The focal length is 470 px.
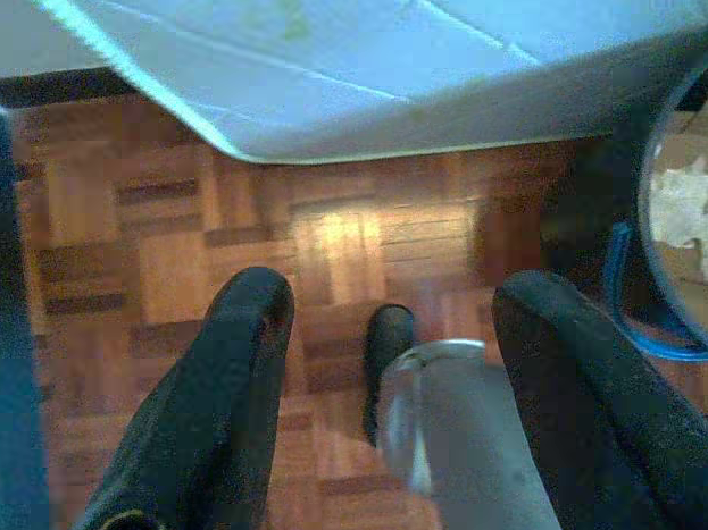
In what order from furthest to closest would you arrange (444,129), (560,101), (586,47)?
1. (444,129)
2. (560,101)
3. (586,47)

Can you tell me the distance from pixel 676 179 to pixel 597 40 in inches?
9.55

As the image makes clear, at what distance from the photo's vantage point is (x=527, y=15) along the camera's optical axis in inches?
11.66

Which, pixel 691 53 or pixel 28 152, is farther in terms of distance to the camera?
pixel 28 152

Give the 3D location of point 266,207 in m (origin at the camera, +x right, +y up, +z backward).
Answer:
(-0.123, 0.082, -0.648)

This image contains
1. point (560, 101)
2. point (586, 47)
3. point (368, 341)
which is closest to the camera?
point (586, 47)

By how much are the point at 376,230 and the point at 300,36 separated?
1.208 feet

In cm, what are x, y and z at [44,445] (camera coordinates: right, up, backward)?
(-44.7, -26.1, -66.6)

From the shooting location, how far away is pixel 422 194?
0.640 meters

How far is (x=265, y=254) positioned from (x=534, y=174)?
1.280 feet

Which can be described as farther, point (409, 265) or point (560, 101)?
point (409, 265)

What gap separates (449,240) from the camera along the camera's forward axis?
0.638 m

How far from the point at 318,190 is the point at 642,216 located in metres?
0.407

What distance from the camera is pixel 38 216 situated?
0.666 m

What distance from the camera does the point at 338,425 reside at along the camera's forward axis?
64.5cm

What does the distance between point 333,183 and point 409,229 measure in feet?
0.409

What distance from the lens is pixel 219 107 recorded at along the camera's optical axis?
15.95 inches

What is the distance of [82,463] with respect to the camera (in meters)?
0.663

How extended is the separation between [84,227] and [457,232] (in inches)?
20.88

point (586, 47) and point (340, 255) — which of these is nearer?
point (586, 47)

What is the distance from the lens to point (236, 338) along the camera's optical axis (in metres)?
0.071

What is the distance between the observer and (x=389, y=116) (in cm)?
46.5

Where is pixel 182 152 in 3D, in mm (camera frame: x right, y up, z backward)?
(-242, 159, -651)
